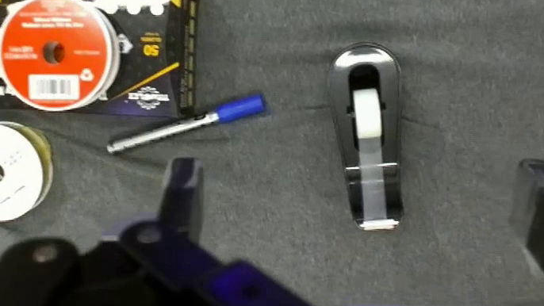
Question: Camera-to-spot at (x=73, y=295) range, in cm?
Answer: Roughly 10.7cm.

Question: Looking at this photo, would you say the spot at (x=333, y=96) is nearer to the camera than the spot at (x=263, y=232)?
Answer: Yes

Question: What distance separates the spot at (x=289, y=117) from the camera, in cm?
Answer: I'd estimate 56.5cm.

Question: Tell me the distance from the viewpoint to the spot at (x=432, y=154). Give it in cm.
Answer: That's 56.3cm.

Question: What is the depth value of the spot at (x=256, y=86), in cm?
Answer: Its depth is about 56.3cm.

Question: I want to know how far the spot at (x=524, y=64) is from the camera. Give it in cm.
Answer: The depth is 54.0cm.

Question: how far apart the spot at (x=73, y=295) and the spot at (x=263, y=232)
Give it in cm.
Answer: Looks like 48.5cm.

